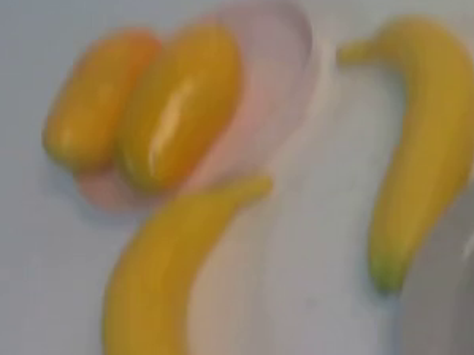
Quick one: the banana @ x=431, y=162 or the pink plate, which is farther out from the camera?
The pink plate is further away.
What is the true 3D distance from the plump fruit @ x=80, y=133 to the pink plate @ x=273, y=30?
Around 13.0 centimeters.
